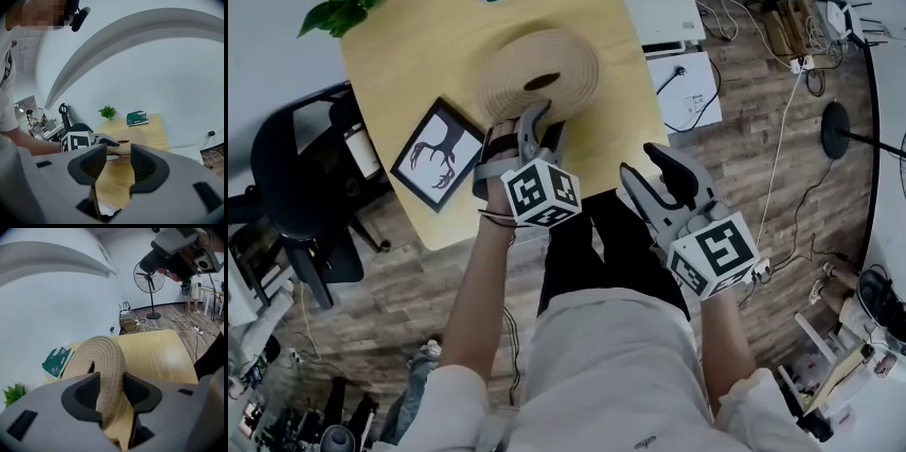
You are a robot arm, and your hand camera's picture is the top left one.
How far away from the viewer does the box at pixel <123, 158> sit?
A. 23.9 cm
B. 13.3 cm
A
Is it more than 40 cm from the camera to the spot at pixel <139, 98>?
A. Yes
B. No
A
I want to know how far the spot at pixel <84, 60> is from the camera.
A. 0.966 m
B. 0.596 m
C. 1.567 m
B
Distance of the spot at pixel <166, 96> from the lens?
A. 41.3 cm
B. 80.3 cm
A
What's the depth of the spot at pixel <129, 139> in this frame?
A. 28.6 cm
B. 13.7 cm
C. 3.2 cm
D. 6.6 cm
A
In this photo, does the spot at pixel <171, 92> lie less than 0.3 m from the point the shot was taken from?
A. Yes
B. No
B
